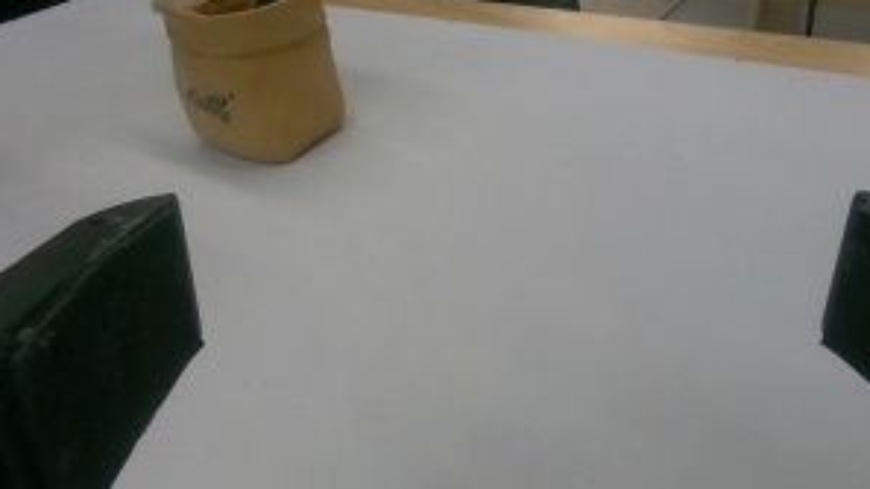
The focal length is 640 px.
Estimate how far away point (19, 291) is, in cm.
6.2
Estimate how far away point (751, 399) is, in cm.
18.3
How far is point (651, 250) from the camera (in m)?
0.241
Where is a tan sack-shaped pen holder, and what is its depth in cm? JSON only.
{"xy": [253, 51], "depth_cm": 28.6}
